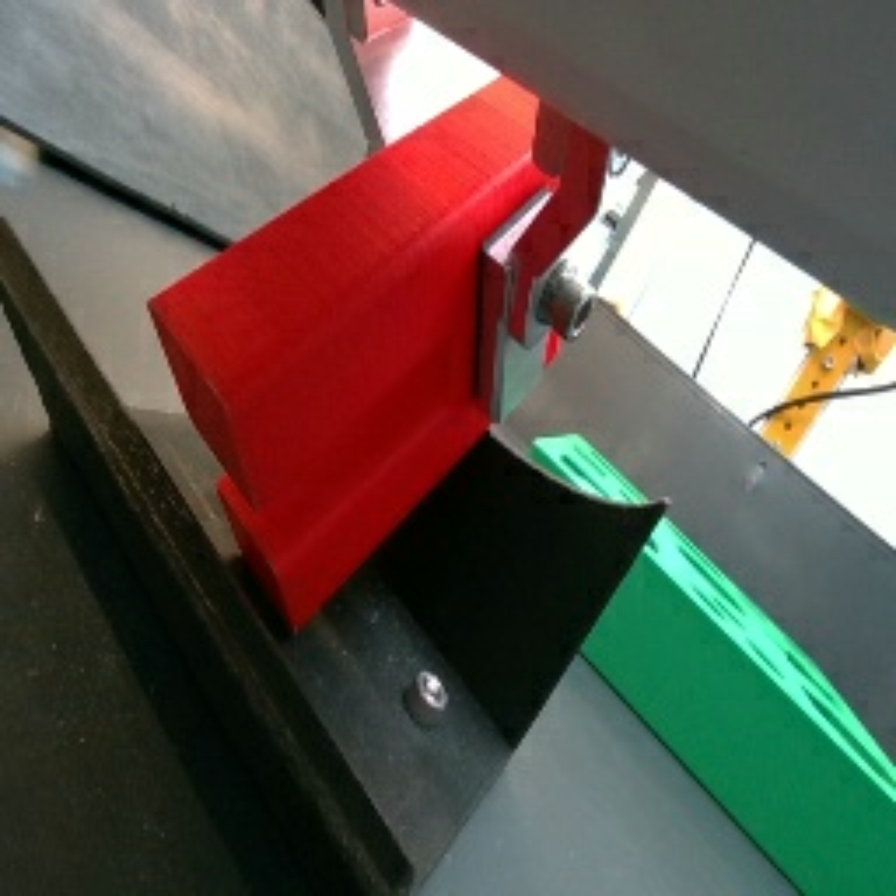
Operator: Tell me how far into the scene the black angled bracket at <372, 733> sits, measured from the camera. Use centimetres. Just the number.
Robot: 12.4
